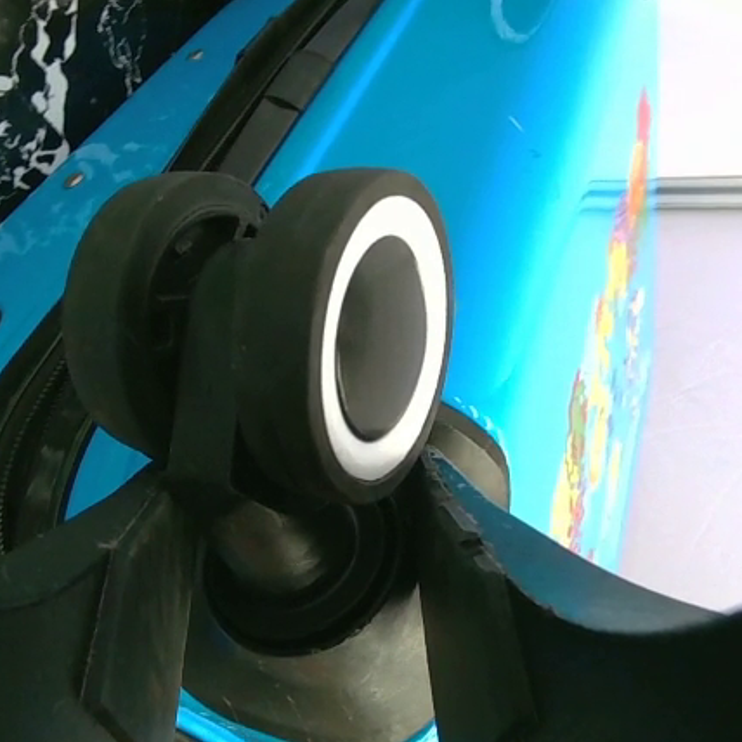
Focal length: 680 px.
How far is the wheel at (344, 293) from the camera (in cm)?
10.6
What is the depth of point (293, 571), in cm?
12.2
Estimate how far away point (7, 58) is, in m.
0.285
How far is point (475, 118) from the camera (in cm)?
20.8
